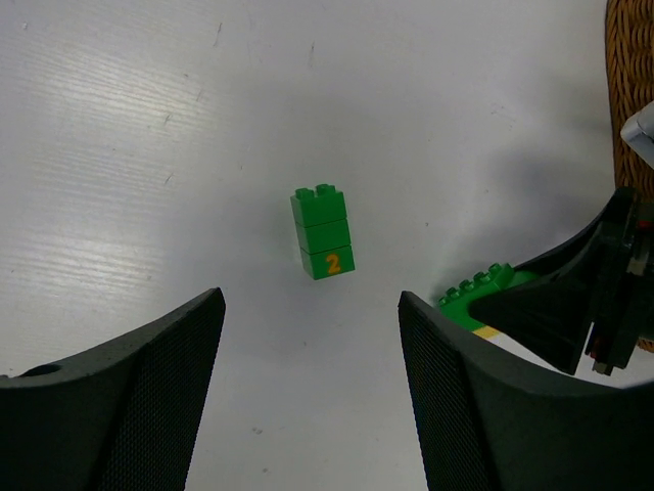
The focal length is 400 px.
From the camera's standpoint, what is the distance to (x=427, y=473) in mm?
108

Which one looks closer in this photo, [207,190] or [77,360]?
[77,360]

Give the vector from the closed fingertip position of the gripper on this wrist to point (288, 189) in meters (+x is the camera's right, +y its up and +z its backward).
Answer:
(-0.021, 0.061, -0.147)

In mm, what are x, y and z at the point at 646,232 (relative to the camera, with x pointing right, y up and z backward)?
(172, 8, -212)

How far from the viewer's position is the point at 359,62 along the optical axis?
29.2cm

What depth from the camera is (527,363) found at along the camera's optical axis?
0.266ft

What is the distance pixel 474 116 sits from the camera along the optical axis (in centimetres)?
32.9

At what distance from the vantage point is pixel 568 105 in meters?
0.355

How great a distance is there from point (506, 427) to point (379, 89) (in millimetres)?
282

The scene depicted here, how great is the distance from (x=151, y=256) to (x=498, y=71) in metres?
0.308

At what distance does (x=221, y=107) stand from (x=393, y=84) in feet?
0.428

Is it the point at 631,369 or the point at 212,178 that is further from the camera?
the point at 631,369

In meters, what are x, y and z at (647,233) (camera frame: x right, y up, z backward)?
(0.172, 0.008, -0.211)

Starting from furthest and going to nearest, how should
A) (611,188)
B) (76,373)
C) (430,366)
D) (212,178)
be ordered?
1. (611,188)
2. (212,178)
3. (430,366)
4. (76,373)

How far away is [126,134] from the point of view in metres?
0.258

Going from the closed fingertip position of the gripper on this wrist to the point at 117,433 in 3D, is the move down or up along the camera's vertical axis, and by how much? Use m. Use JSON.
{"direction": "down", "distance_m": 0.018}

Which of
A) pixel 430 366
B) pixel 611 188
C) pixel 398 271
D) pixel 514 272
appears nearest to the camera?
pixel 430 366

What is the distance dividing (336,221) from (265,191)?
58mm

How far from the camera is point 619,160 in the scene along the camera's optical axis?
1.233ft

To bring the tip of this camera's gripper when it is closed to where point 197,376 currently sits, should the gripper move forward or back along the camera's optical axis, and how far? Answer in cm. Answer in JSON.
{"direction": "back", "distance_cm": 2.8}

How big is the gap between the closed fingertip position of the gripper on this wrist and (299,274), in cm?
16.3

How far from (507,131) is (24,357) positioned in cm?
40.6

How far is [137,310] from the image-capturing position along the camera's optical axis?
28.2 cm

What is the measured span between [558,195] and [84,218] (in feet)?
1.293

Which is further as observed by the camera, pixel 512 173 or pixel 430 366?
pixel 512 173

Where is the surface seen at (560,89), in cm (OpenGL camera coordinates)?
(20.7, 14.0, -34.9)

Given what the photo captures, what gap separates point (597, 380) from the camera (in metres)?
0.440
